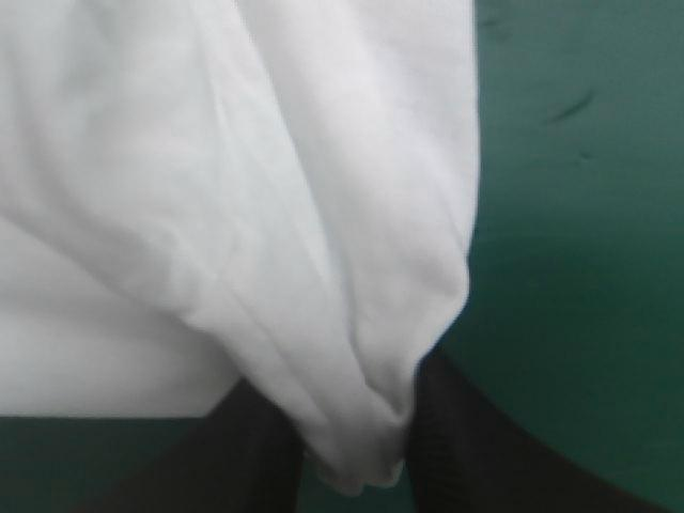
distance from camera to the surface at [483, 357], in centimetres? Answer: 11.4 centimetres
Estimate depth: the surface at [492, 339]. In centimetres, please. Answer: 11.2 centimetres
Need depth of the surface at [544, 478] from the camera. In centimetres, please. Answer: 6.5 centimetres
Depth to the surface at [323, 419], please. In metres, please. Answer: 0.101 metres
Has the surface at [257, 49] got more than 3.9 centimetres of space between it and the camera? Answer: Yep
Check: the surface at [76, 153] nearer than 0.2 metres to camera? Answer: Yep
